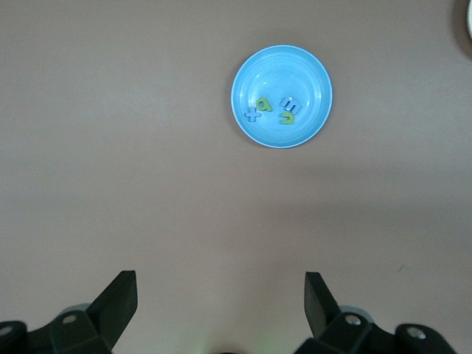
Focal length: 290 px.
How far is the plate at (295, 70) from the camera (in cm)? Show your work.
Actual size: about 19.9 cm
Edge pixels: (281, 45), (281, 147)
Apparent size = 147 - 45 = 102 px
Depth = focal length * actual size / apparent size = 290 * 19.9 / 102 = 56.6 cm
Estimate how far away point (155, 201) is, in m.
0.640
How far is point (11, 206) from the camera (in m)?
0.652
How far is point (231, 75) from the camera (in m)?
0.588
